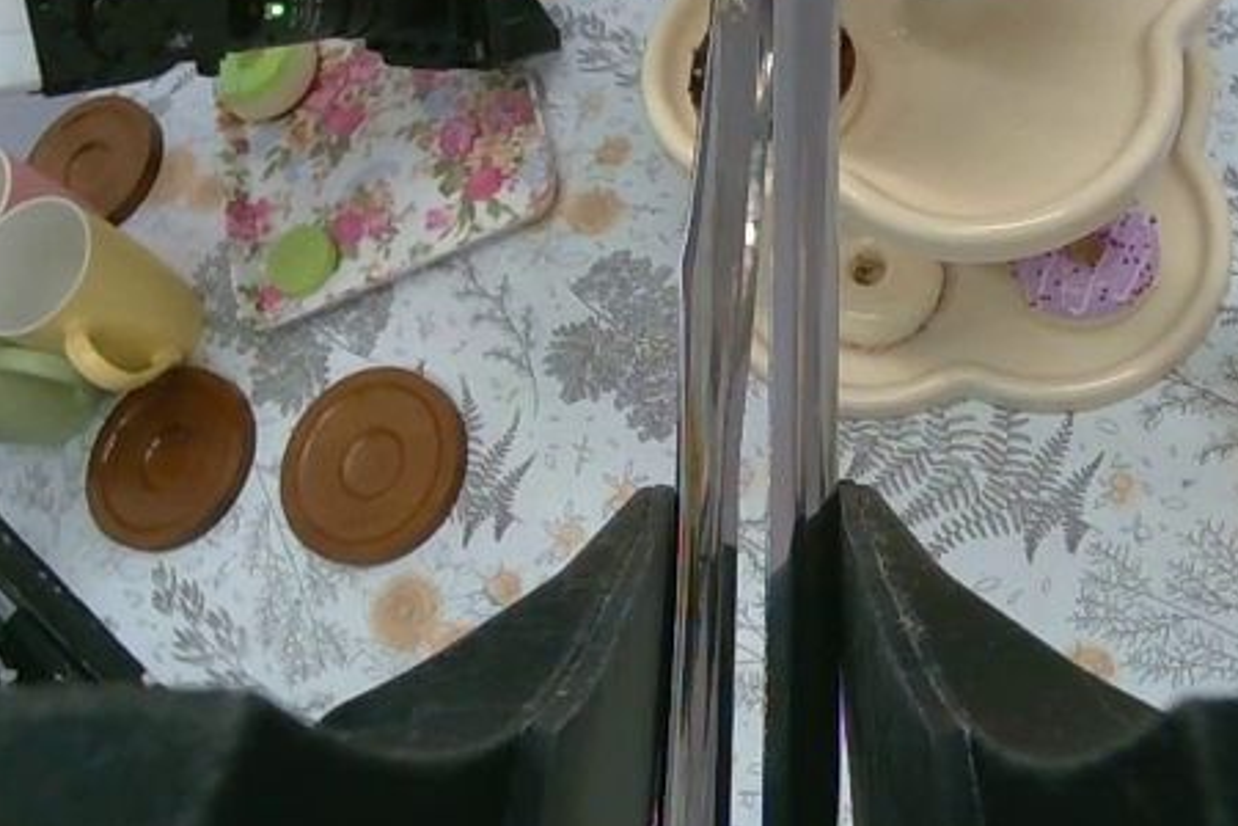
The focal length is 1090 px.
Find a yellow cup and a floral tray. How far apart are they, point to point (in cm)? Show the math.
Yellow cup: at (59, 284), depth ~ 58.1 cm
Floral tray: at (414, 163), depth ~ 65.7 cm
Difference across the image ~ 18.7 cm
Depth difference = 65.7 - 58.1 = 7.6 cm
Total distance = sqrt(difference across the image**2 + depth difference**2) = sqrt(18.7**2 + 7.6**2) = 20.2 cm
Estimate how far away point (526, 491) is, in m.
0.566
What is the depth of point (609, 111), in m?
0.634
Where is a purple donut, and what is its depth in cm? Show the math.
Pixel: (1090, 279)
Edges: (1030, 305), (1158, 246)
Size in the image = sqrt((1158 - 1030)**2 + (305 - 246)**2) = 141 px
Real size ~ 6.2 cm
Depth = focal length * real size / size in the image = 1090 * 6.2 / 141 = 47.9 cm
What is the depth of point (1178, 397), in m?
0.494
